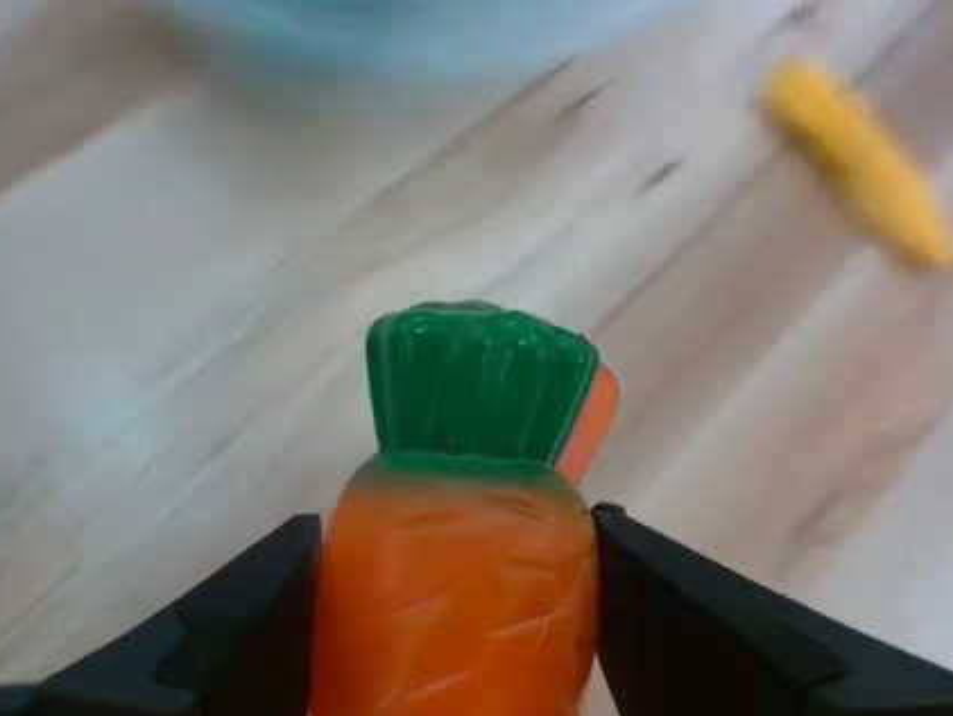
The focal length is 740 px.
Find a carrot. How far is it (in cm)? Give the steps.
Location: (456, 574)
Opposite edges: (323, 552), (596, 578)
Size in pixels = sqrt((596 - 323)**2 + (578 - 552)**2) = 274 px
Physical size ~ 3.4 cm
Depth = focal length * physical size / size in pixels = 740 * 3.4 / 274 = 9.2 cm
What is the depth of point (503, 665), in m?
0.08
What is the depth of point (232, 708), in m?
0.06
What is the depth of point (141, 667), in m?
0.06
